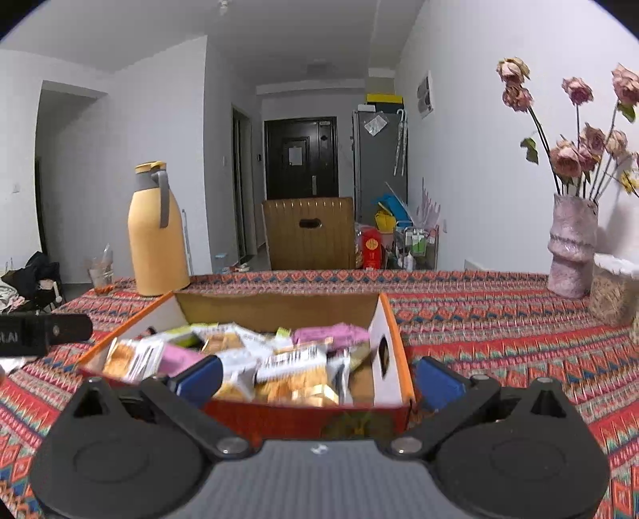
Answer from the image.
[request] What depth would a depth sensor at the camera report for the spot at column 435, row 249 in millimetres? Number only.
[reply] 2014
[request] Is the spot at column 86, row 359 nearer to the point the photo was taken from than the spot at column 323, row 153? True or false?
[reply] True.
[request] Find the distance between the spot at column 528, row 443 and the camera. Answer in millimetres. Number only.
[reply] 47
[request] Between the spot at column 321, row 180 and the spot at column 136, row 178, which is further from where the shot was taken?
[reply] spot at column 321, row 180
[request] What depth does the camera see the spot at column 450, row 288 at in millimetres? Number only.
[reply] 605
